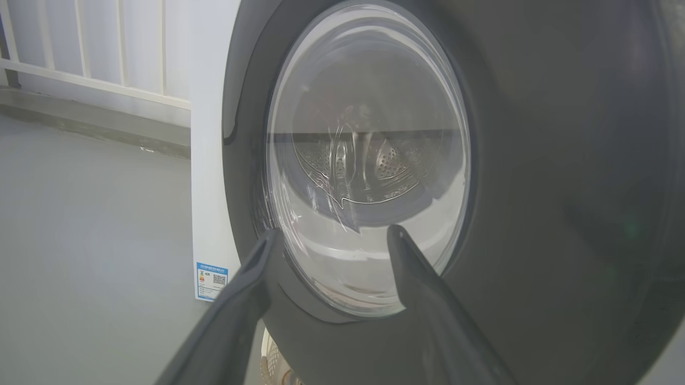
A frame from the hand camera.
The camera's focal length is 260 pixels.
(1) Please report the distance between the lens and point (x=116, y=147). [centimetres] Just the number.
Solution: 114.1
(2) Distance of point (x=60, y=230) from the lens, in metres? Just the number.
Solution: 0.683
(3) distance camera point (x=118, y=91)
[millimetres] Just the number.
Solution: 1141
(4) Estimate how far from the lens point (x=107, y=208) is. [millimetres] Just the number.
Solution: 806
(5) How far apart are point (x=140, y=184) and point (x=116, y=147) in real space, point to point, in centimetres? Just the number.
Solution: 36.2
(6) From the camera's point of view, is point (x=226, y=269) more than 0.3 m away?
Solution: Yes
